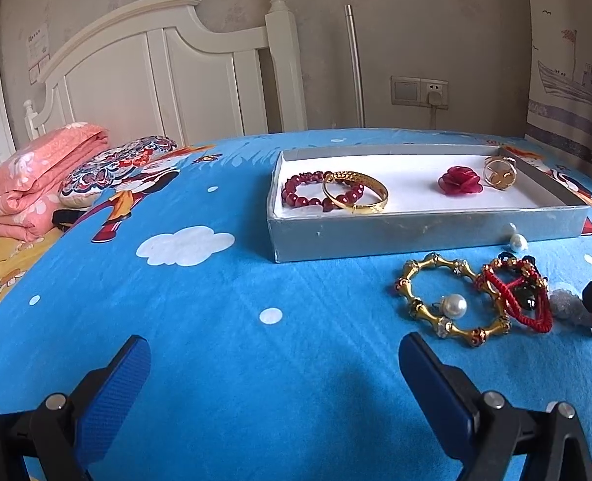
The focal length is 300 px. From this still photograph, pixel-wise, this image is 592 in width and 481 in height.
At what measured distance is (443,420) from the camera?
70 mm

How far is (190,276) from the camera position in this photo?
0.200 metres

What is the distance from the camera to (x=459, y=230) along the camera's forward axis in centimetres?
18.8

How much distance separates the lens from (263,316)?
163 millimetres

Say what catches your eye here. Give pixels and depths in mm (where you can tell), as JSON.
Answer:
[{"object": "gold bamboo-link bracelet", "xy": [448, 299]}, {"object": "blue cartoon-print cloth-covered table", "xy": [227, 303], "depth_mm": 175}]

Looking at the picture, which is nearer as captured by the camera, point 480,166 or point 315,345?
point 315,345

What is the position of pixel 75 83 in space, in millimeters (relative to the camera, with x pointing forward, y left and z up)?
(939, 953, 717)

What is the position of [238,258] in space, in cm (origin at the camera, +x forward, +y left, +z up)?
(21.4, 4.1, -1.3)

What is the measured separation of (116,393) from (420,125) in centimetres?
94.4

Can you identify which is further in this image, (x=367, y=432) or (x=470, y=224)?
(x=470, y=224)

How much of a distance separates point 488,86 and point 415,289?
0.875 meters

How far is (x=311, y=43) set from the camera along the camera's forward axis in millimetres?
764

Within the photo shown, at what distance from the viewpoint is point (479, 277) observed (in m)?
0.160

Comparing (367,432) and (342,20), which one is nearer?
(367,432)

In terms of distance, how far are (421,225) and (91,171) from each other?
762 mm

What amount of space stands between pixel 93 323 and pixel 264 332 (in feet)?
0.390

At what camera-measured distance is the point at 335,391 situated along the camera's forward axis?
12.0cm

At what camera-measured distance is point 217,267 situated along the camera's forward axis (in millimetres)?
208
